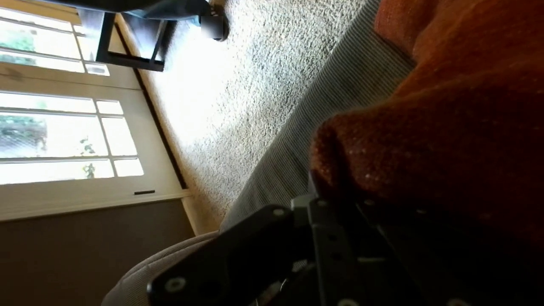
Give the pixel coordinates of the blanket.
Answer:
(446, 140)

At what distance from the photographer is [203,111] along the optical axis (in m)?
1.776

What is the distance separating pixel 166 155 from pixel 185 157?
244mm

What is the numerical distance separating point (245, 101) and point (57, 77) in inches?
64.69

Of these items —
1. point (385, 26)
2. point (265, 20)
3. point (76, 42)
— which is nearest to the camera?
point (385, 26)

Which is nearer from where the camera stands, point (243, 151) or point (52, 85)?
point (243, 151)

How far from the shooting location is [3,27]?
2.429 metres

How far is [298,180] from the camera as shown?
0.636 meters

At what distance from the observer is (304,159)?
2.032ft

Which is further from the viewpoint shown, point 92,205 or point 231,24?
point 92,205

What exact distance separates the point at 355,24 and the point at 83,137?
200.6cm

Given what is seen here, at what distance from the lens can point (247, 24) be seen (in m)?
1.396

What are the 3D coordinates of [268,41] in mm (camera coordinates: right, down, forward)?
(-21, -469, 1298)

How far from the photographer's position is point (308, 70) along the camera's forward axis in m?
1.147

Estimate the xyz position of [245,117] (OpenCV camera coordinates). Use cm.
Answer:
(-13.4, -17.6, 146.8)

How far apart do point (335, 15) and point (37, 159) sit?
1.750 meters

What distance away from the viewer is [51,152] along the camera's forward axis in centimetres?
182.0

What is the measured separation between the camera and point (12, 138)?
1.769 m
